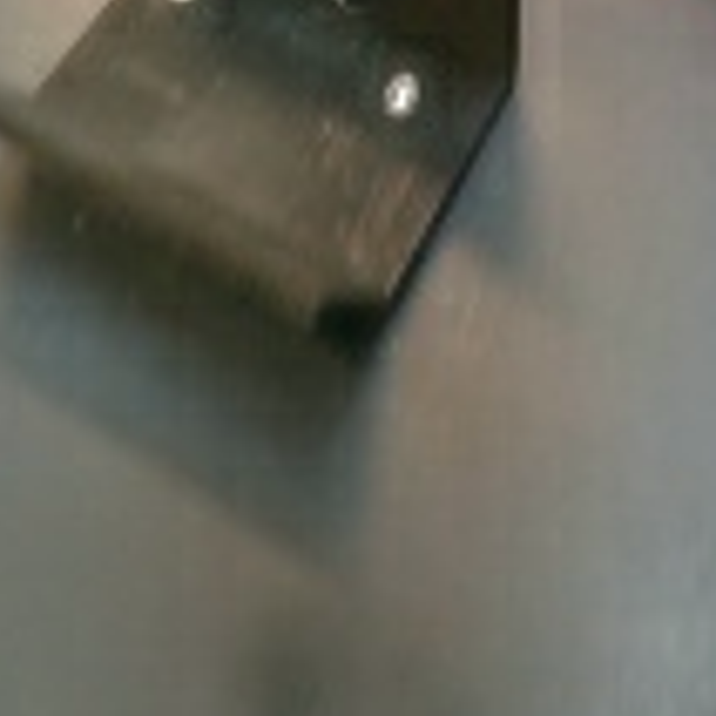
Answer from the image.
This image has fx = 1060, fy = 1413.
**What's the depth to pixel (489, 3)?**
29.7 centimetres

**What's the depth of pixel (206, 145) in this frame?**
30.8 centimetres

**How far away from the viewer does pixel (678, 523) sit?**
24.8 centimetres

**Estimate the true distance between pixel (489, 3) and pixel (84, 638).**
16.4 centimetres

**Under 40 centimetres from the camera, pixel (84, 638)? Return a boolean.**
True

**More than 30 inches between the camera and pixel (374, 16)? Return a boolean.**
False

